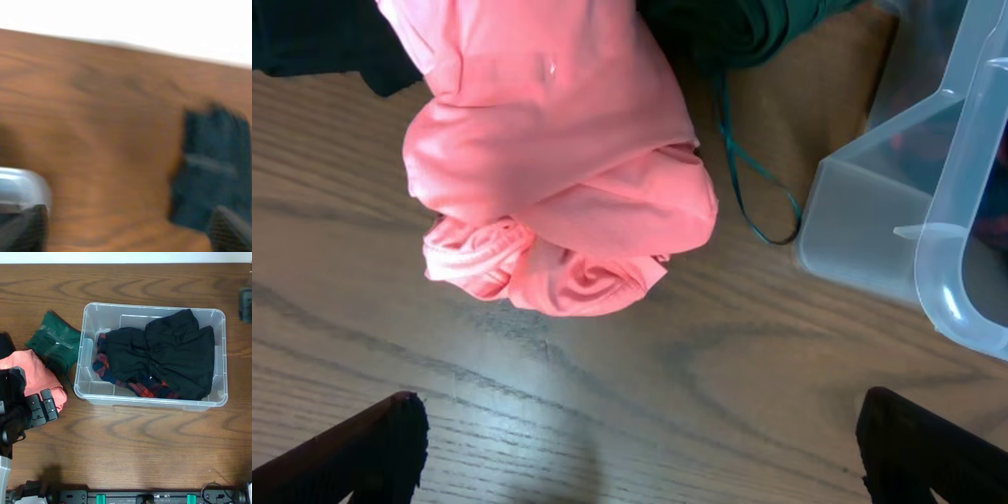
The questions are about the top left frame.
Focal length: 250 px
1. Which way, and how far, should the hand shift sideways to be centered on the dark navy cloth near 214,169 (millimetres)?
That's 139 millimetres to the right.
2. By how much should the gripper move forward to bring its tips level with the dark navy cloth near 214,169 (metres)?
0.277 metres ahead.
